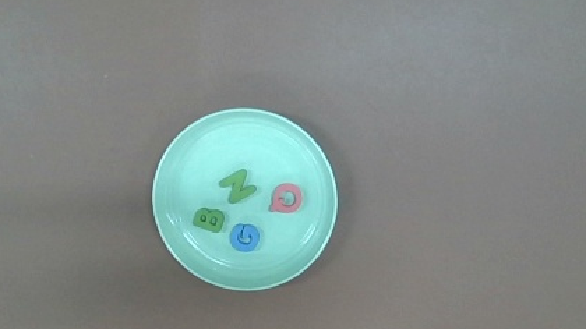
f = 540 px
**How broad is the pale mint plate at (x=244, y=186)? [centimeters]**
19.8

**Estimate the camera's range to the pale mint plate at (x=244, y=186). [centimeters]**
59.9

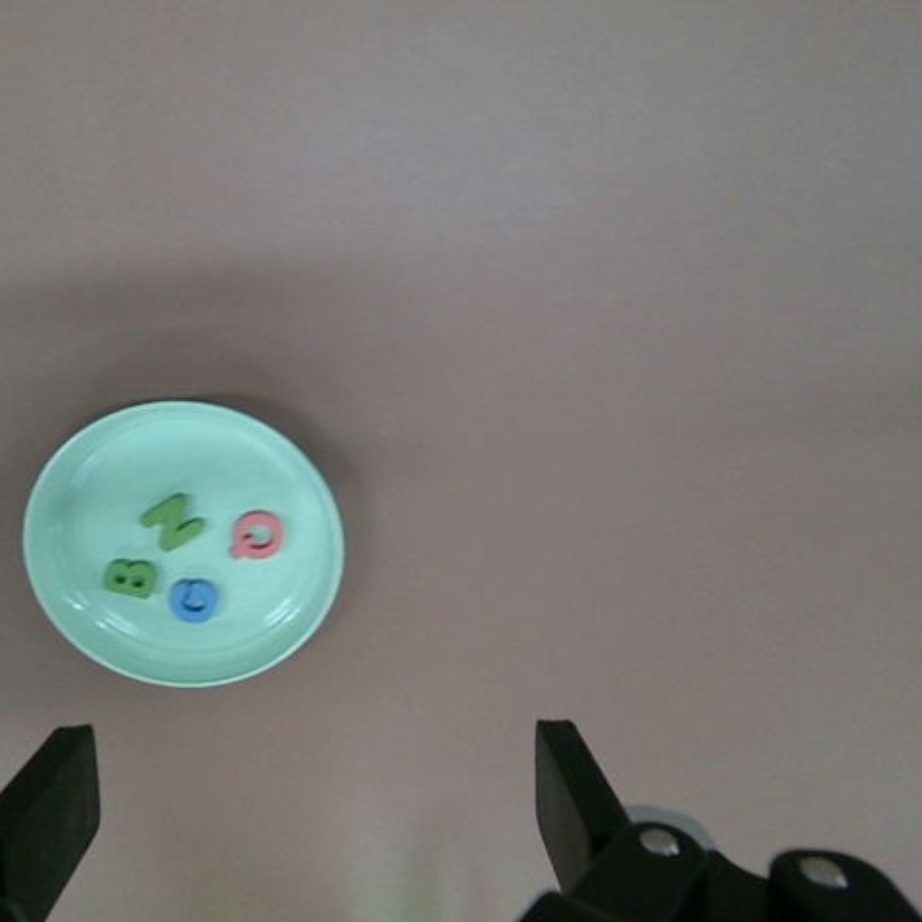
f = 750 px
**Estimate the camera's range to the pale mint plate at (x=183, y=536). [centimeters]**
48.3

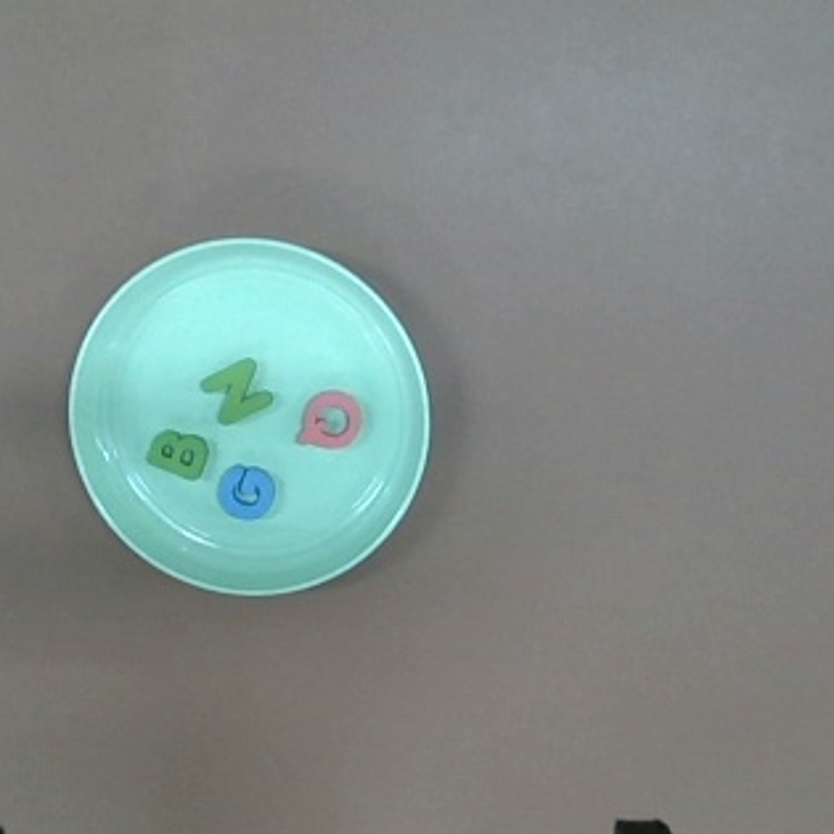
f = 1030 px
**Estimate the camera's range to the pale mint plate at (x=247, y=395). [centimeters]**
58.0

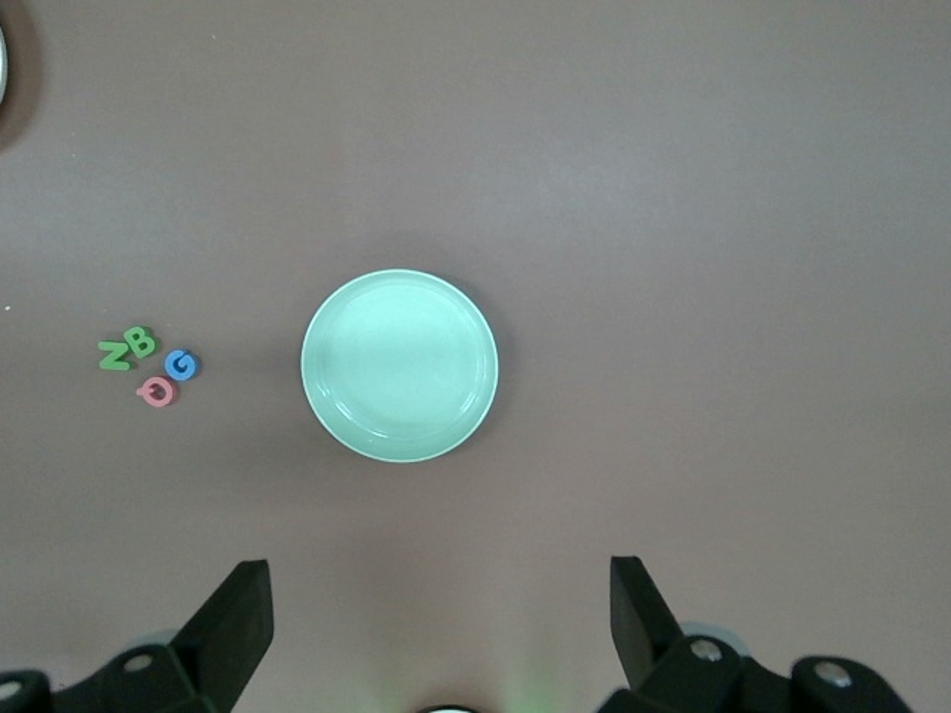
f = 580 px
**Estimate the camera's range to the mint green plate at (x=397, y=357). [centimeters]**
59.9

